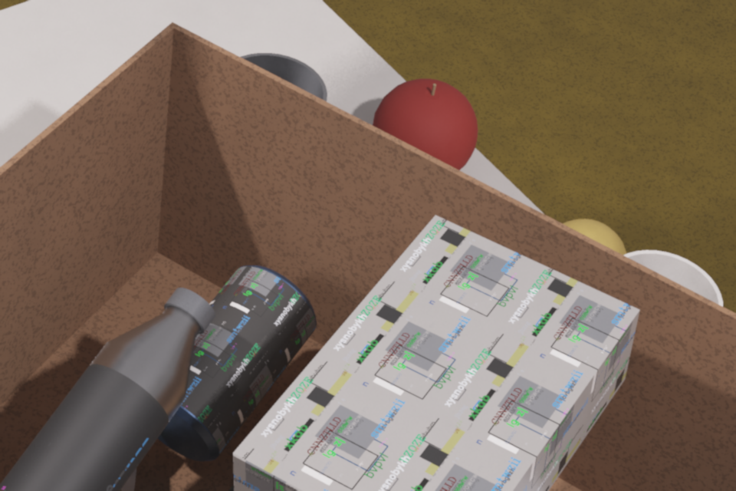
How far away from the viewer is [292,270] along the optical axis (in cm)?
128.3

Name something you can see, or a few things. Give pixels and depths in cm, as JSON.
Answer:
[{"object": "bottle", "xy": [116, 405], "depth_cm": 108.3}]

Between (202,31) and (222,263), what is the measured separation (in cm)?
29.4

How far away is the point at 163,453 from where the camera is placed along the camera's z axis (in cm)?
123.1

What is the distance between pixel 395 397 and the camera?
1.00 m

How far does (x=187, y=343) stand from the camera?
3.690 feet

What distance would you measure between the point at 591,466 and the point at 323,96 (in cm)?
35.1

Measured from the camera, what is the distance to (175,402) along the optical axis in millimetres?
1111

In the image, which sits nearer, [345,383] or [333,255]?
[345,383]

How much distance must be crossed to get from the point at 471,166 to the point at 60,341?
1.238 feet

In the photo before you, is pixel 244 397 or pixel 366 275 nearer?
pixel 244 397

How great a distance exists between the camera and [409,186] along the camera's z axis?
1.17 metres

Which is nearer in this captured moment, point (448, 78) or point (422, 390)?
point (422, 390)

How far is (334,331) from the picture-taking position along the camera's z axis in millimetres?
1299

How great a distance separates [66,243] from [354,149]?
0.20 meters

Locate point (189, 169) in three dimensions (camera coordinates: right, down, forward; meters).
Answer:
(-0.125, -0.053, 1.278)

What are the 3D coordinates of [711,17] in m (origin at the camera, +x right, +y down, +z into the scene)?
(0.578, -0.384, 3.074)

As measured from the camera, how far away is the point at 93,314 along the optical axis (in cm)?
130.5
